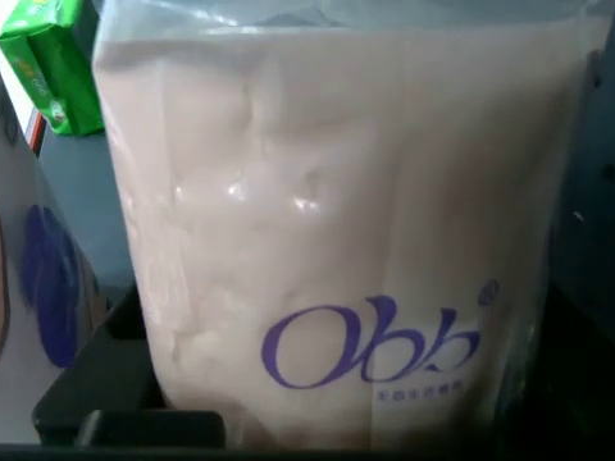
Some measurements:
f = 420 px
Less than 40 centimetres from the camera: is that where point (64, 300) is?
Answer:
yes
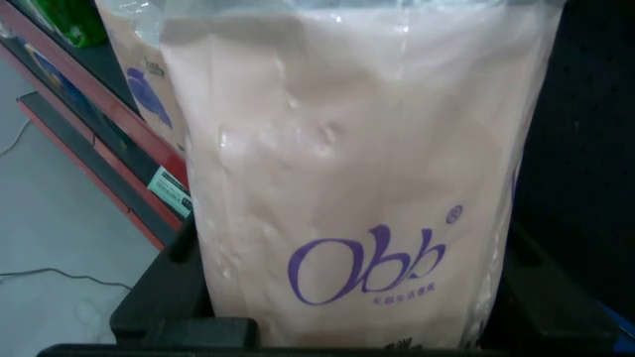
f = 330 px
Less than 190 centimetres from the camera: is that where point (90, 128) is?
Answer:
yes
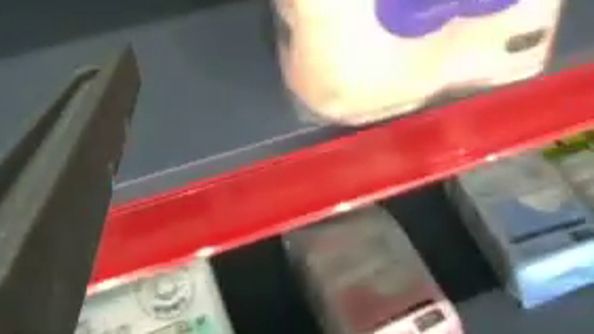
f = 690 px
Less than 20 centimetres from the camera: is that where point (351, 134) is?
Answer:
no
